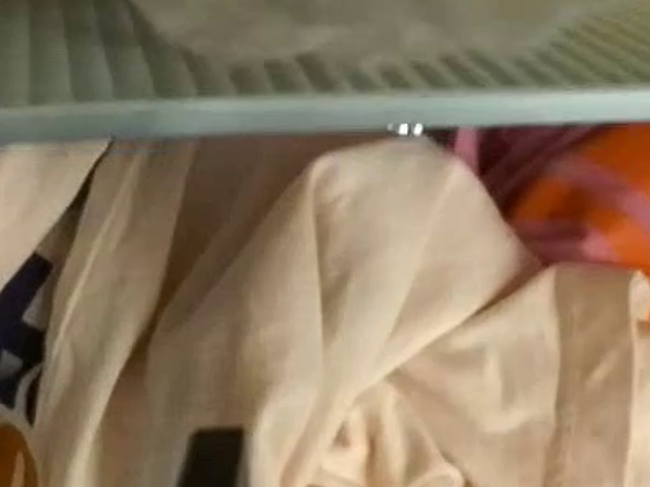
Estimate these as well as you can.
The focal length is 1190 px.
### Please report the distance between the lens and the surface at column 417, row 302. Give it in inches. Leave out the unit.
11.2

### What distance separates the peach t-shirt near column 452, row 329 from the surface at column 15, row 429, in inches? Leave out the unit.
4.4

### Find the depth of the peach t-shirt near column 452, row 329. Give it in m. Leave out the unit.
0.288

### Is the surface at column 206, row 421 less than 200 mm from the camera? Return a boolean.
False

